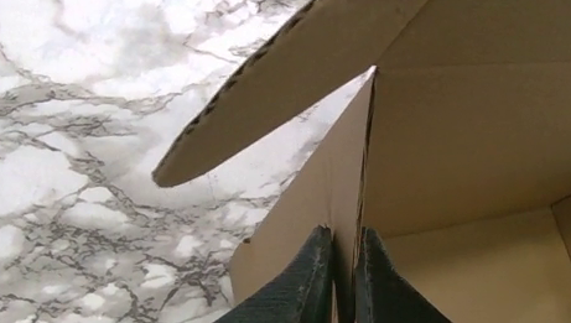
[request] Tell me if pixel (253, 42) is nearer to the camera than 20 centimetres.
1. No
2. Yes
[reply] 1
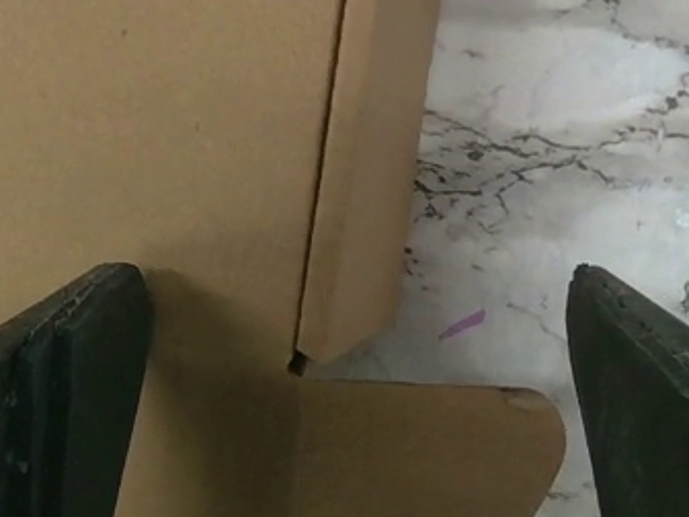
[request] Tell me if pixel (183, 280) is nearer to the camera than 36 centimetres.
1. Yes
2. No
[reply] 1
